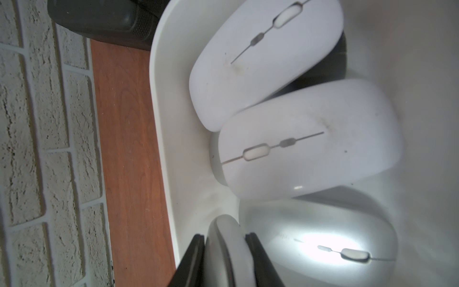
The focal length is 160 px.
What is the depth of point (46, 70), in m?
0.315
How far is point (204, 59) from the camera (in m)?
0.121
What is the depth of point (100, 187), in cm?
37.9
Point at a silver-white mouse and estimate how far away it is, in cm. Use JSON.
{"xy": [329, 244], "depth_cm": 11.2}
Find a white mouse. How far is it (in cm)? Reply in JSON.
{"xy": [319, 138], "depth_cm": 9.0}
